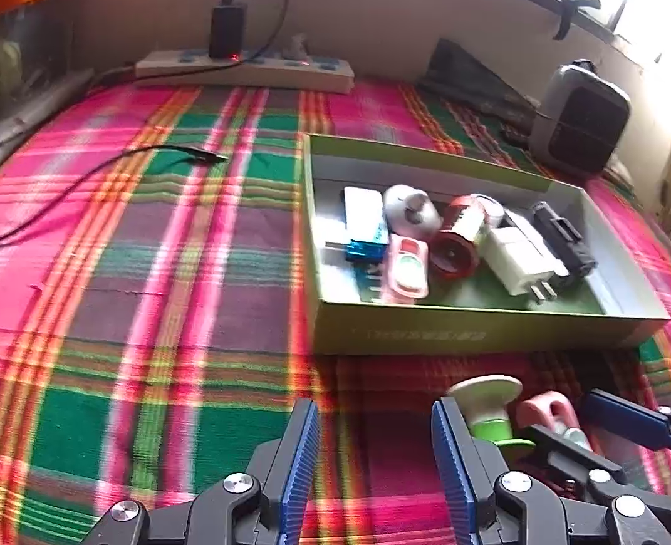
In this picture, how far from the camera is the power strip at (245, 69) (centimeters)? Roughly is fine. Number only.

39

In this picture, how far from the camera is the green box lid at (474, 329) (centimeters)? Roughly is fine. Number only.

17

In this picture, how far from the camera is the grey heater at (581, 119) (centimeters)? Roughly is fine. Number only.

35

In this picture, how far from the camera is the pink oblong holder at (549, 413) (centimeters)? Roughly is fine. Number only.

14

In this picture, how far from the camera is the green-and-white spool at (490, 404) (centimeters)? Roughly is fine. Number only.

14

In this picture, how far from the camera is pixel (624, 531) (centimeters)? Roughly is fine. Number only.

5

